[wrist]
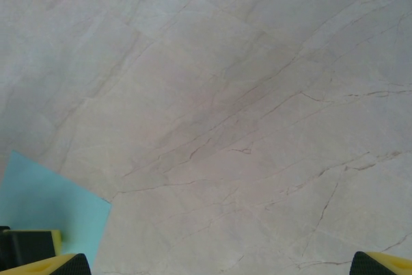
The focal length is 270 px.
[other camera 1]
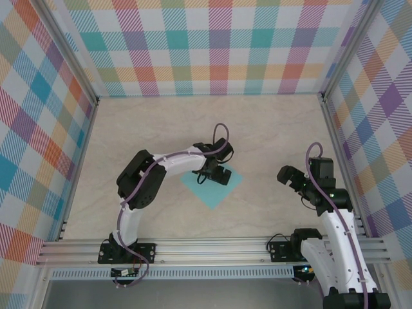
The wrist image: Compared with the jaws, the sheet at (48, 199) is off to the left.
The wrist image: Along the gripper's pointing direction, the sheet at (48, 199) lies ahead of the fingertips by 20.4 cm.
